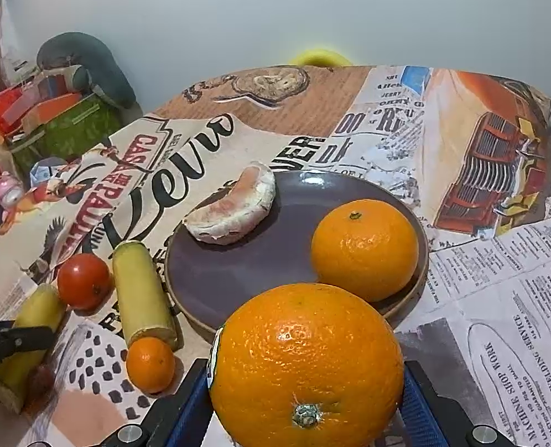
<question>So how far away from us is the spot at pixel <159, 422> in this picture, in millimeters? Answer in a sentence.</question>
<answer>The camera is separated from the spot at pixel <159, 422> by 73mm.</answer>
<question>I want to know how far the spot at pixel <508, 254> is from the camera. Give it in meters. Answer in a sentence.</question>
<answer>Measured from the camera, the spot at pixel <508, 254> is 0.218m away.</answer>
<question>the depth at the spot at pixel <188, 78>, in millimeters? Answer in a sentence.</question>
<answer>Relative to the camera, the spot at pixel <188, 78> sits at a depth of 1406mm.</answer>
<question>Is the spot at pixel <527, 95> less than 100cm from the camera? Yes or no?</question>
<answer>yes</answer>
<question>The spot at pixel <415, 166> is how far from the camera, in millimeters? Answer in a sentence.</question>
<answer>The spot at pixel <415, 166> has a depth from the camera of 328mm.</answer>
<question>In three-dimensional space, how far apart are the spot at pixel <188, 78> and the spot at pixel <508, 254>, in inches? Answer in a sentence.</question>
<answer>The estimated distance from the spot at pixel <508, 254> to the spot at pixel <188, 78> is 58.2in.</answer>
